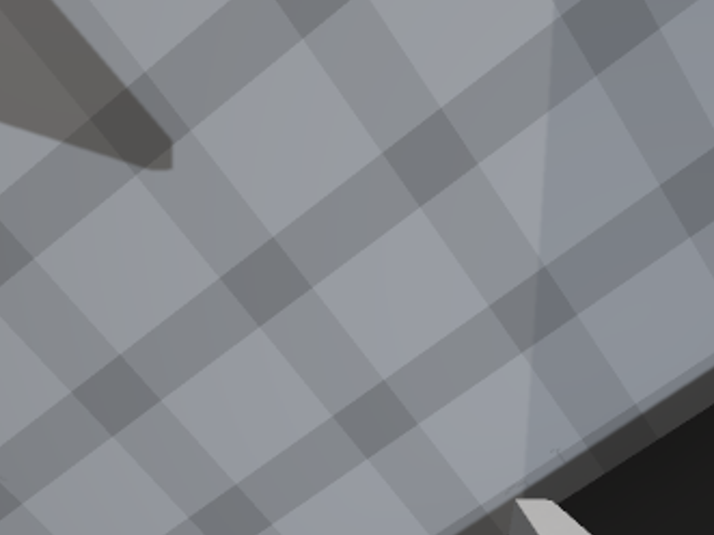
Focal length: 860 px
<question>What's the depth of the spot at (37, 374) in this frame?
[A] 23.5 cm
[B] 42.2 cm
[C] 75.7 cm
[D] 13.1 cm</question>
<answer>[A]</answer>
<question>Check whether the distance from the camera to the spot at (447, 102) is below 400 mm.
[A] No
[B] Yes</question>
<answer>[B]</answer>
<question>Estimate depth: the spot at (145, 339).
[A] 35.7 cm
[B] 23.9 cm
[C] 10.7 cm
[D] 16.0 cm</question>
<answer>[B]</answer>
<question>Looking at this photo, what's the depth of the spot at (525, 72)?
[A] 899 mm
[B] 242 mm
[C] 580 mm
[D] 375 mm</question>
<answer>[B]</answer>
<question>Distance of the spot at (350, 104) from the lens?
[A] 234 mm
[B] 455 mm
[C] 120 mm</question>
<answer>[A]</answer>
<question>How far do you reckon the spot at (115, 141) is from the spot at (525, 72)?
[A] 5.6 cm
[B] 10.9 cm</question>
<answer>[B]</answer>
